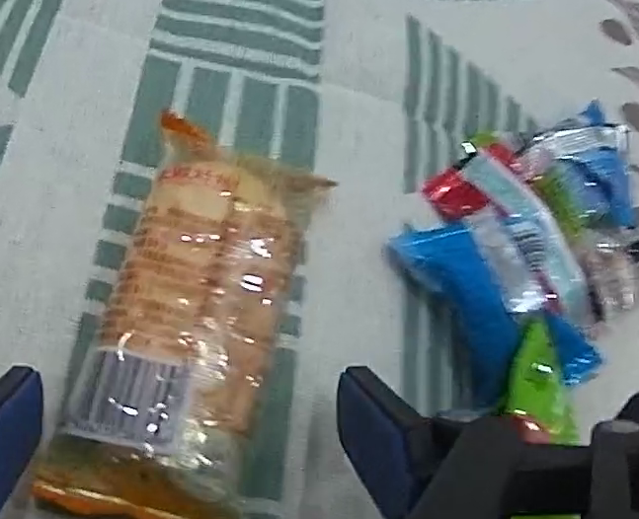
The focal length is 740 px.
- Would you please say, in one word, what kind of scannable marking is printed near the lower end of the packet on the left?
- Barcode
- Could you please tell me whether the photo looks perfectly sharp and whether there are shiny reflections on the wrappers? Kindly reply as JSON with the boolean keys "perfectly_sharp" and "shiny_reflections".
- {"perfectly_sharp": false, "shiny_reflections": true}
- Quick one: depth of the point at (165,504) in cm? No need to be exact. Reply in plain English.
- That's 14cm.
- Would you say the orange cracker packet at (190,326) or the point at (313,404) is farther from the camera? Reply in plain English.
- It's the point at (313,404).
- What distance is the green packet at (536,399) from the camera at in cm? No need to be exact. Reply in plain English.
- It's 17cm away.
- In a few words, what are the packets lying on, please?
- A white and green patterned cloth
